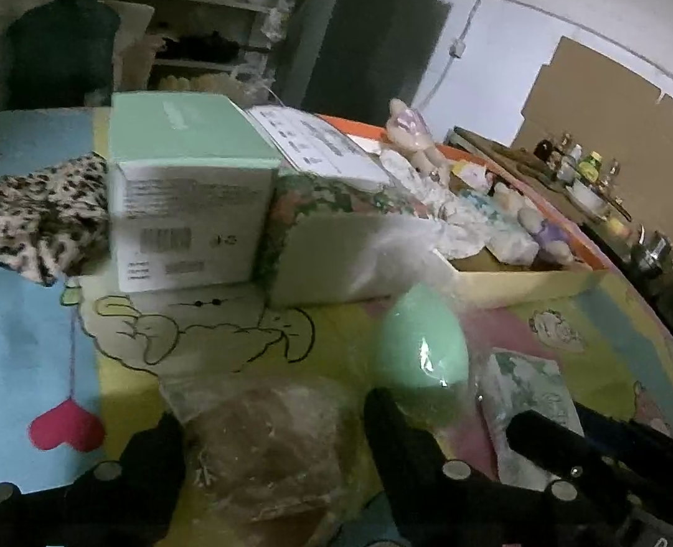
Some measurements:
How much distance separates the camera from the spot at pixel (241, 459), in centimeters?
9.6 centimeters
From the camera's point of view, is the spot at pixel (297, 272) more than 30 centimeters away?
no
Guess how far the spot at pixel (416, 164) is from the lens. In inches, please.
13.8 inches
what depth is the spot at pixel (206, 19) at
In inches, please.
64.5 inches
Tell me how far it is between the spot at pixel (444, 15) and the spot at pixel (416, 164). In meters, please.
2.164 meters
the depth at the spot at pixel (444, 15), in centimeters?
184.4 centimeters
